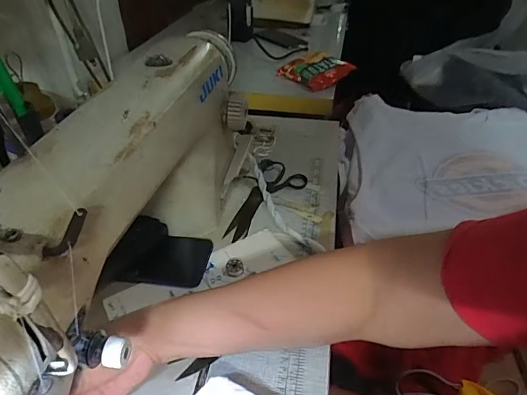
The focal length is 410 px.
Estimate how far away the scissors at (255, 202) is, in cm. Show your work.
Edge pixels: (247, 156), (247, 235)
Actual span across the view ≈ 11.4 cm
Apparent span = 235 - 156 = 79 px
Distance from the camera = focal length × actual span / apparent span = 410 × 11.4 / 79 = 59.2 cm
